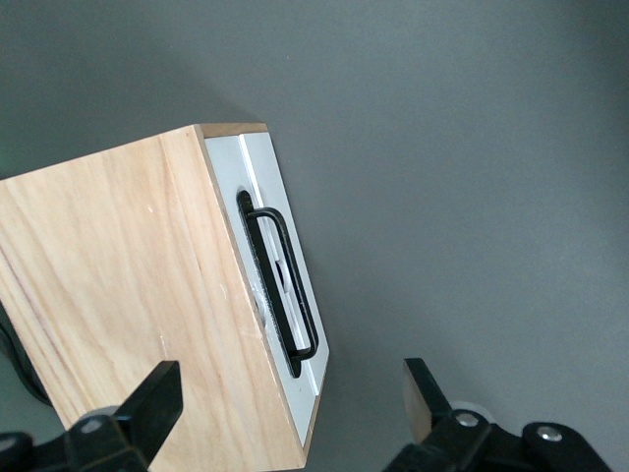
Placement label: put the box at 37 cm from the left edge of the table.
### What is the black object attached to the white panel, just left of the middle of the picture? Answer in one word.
Handle

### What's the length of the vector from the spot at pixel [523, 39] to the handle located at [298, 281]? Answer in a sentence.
It's about 37.2 cm.

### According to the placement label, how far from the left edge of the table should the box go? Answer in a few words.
37 cm

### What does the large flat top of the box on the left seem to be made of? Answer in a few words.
Light-coloured wood

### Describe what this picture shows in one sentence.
A wooden box with a white front and a black handle sits on a plain grey surface, with black gripper fingers reaching in from the bottom edge.

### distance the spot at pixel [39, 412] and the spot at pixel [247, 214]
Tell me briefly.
Around 60.5 cm.

